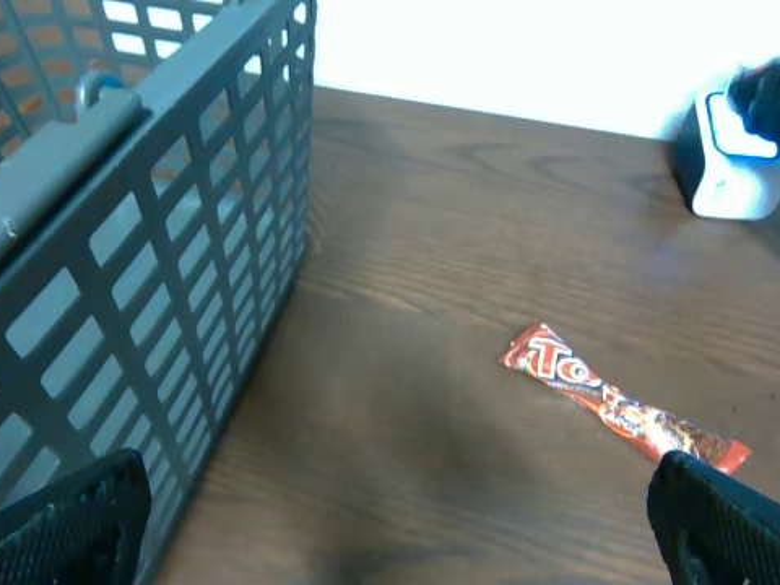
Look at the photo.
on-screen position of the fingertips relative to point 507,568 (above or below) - above
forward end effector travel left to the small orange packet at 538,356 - 28.4 centimeters
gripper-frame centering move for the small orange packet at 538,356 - right by 11.4 centimeters and down by 15.8 centimeters
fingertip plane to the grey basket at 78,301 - 6.9 centimeters
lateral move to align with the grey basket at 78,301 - left by 9.4 centimeters
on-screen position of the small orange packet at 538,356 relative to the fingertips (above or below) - above
